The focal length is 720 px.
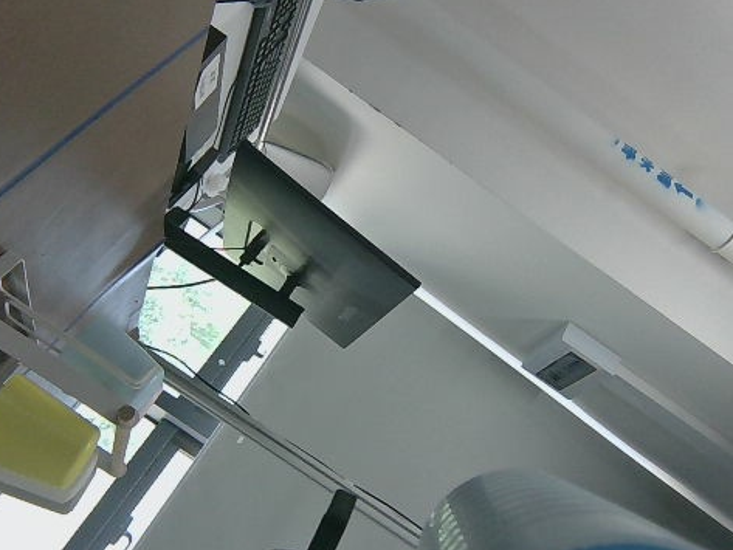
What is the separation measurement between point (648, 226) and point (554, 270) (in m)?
0.379

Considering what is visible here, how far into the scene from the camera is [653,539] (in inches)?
7.46

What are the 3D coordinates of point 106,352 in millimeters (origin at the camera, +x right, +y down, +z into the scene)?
(-241, 72, 668)

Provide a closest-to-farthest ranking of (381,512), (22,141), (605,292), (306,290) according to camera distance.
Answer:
1. (22,141)
2. (306,290)
3. (381,512)
4. (605,292)

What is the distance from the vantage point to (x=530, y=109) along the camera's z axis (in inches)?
97.76

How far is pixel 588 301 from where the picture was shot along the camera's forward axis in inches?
99.21

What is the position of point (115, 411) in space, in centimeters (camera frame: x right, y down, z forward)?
(-20.8, 11.3, 59.5)

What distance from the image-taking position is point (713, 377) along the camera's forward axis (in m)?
2.497

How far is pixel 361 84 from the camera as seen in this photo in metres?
2.379

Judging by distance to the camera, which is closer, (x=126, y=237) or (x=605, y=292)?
(x=126, y=237)

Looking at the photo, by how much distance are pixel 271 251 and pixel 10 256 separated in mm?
597

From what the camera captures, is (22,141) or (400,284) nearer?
(22,141)

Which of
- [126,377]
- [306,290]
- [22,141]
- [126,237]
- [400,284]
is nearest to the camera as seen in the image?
[22,141]

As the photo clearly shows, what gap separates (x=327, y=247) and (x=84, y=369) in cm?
47.3

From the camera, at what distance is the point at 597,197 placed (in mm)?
2515

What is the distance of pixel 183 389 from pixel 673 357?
1.848 metres

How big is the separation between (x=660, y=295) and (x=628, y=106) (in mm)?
757

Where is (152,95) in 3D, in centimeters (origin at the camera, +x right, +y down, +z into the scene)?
(-20.7, -17.4, 70.6)

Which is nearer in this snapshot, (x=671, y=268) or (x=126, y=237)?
(x=126, y=237)

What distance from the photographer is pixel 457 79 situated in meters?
2.513

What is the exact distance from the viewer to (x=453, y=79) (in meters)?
2.511

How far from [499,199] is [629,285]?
1.724 feet

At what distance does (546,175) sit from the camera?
8.137 feet
